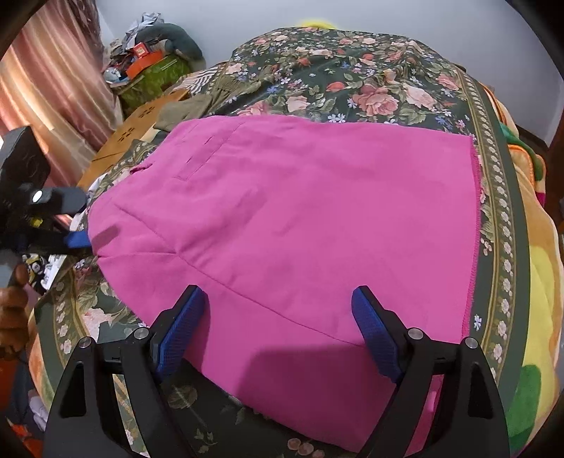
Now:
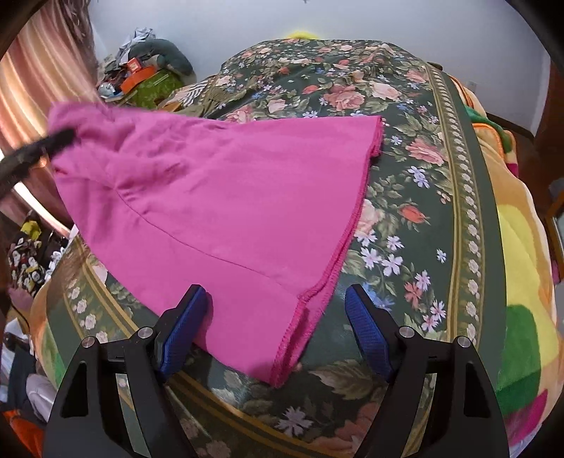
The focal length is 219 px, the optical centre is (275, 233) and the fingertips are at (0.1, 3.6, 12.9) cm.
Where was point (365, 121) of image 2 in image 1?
[412, 135]
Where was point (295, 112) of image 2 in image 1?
[319, 113]
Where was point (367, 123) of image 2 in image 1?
[414, 137]
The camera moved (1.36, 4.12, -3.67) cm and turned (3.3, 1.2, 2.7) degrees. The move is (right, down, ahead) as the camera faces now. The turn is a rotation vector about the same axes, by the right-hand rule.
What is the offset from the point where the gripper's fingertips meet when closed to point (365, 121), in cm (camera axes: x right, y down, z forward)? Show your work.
In image 1: (412, 135)
Lens distortion: too large to triangulate
Depth ≈ 21.2 cm
Right of the camera ≈ 10.3 cm
Down from the camera ≈ -12.9 cm
From the fingertips = (right, down, depth) - fingertips = (10.3, -12.9, 21.2) - (0.1, 3.6, 12.9) = (10.2, -16.5, 8.3) cm
Between the fingers? no
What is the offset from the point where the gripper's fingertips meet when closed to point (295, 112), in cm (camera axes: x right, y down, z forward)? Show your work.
In image 1: (319, 113)
Lens distortion: too large to triangulate
Depth ≈ 28.5 cm
Right of the camera ≈ 2.9 cm
Down from the camera ≈ -17.9 cm
From the fingertips = (right, down, depth) - fingertips = (2.9, -17.9, 28.5) - (0.1, 3.6, 12.9) = (2.8, -21.5, 15.6) cm
Between the fingers? no
